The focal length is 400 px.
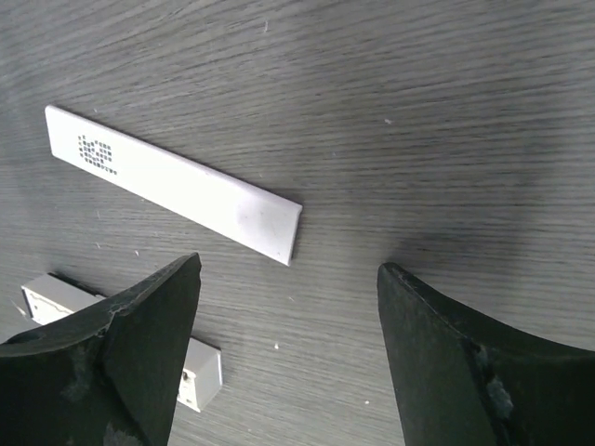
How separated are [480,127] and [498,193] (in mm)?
21

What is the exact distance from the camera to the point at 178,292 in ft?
0.396

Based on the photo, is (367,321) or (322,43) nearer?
(322,43)

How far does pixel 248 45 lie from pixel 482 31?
0.077 meters

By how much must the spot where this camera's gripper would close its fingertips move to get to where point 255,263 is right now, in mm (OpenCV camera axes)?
(-15, 1, 35)

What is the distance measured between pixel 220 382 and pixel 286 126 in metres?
0.157

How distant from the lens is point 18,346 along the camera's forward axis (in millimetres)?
67

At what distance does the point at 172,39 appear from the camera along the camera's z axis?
159 mm

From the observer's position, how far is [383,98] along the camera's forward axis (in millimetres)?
128

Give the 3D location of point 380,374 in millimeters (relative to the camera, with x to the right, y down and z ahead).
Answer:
(36, 66, 173)

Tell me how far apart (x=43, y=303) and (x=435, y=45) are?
26.9 centimetres

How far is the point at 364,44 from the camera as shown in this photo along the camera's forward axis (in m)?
0.125

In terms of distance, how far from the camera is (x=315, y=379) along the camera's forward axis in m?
0.194

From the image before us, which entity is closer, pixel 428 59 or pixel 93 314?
pixel 93 314

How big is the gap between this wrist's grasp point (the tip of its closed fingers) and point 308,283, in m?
0.027

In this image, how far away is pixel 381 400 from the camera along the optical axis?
179mm

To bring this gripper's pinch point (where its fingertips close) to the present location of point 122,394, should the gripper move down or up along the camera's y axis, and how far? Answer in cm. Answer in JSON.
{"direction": "down", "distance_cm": 1.8}

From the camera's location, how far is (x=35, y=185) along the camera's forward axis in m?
0.251

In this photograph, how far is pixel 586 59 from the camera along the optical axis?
0.330ft

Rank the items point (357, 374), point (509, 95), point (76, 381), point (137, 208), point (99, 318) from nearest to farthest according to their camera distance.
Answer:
point (76, 381), point (99, 318), point (509, 95), point (357, 374), point (137, 208)

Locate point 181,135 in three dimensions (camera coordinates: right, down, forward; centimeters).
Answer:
(-5.1, -3.8, 17.6)

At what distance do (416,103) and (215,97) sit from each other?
0.079 meters

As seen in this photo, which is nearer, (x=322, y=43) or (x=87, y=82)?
(x=322, y=43)

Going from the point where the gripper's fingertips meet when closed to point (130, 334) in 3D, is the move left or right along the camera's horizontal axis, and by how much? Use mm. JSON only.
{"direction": "left", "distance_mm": 32}

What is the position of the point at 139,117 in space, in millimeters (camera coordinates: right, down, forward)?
(-72, -48, 184)

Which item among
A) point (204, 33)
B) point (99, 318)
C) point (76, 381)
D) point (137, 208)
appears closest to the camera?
point (76, 381)

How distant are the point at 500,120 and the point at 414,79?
0.028 metres
